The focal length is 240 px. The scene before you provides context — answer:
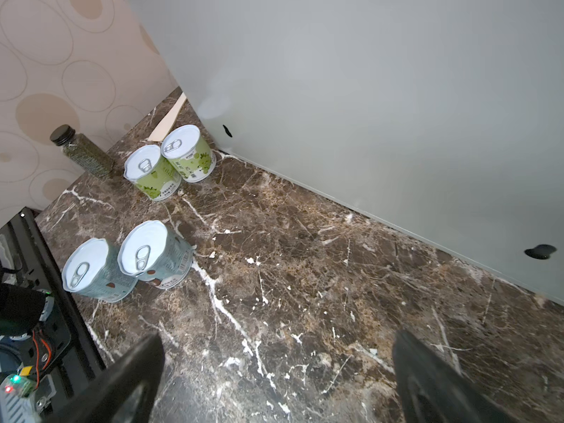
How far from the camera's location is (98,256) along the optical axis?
0.330 meters

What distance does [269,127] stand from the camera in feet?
0.971

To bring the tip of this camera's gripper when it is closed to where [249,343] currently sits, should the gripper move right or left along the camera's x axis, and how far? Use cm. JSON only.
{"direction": "left", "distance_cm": 3.6}

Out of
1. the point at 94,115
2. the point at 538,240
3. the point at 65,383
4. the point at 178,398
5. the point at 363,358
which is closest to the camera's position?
the point at 538,240

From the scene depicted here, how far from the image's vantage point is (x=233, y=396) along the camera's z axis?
0.855ft

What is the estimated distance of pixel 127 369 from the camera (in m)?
0.074

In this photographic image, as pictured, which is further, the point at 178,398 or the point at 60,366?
the point at 60,366

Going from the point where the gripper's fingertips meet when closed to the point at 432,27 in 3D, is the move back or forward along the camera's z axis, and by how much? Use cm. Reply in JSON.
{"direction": "forward", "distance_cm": 3.3}

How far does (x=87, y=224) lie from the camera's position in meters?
0.462

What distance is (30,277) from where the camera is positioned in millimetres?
415

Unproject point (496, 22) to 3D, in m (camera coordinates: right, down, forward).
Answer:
(0.101, -0.084, 0.113)

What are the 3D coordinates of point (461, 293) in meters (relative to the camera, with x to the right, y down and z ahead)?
(0.188, 0.081, 0.255)

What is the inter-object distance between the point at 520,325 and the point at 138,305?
45.4 cm

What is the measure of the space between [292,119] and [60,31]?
57.8cm

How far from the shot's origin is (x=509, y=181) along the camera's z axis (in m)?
0.169

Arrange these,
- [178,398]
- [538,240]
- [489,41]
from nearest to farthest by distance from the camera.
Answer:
[489,41] < [538,240] < [178,398]

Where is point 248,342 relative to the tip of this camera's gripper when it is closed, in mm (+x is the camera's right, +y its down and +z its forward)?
(-37, 96, 189)

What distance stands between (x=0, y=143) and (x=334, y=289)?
27.81 inches

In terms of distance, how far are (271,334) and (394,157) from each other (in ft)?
0.734

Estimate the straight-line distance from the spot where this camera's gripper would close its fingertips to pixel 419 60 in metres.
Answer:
0.167

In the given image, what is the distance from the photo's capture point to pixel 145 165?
0.403m

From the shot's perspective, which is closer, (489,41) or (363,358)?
(489,41)

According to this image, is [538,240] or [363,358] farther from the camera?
[363,358]

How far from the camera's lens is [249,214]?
14.69 inches

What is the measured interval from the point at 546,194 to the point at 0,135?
0.824 metres

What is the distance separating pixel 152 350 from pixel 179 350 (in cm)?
25.5

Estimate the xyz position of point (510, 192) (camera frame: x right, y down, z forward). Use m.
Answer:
(0.165, -0.013, 0.175)
